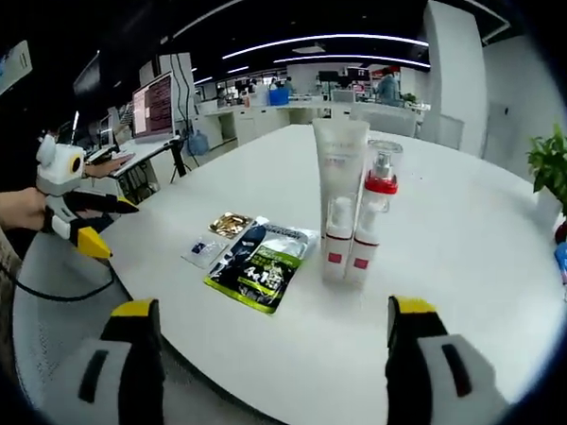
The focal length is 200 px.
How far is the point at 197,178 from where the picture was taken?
56.8 centimetres

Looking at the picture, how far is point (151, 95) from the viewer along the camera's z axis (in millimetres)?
517

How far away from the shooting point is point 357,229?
0.607ft

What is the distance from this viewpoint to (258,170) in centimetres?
57.2

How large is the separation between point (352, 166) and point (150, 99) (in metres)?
0.751

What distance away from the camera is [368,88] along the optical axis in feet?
11.724

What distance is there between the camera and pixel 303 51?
403.4 cm

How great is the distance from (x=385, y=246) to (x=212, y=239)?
290 millimetres

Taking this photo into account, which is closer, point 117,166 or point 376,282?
point 376,282

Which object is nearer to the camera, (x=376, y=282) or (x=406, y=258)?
(x=376, y=282)

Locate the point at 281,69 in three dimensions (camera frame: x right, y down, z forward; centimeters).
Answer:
(-1.6, -419.9, 472.8)

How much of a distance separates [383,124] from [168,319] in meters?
1.299

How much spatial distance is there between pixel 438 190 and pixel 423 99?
535.4 cm

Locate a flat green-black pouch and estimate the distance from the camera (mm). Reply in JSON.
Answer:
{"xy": [258, 266], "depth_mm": 269}

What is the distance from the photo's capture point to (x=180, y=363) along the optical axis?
6.11 inches

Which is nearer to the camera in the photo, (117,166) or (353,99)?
(117,166)

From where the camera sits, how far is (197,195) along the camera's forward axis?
1.575ft

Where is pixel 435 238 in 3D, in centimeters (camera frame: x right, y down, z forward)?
(27.1, 4.6, 27.6)
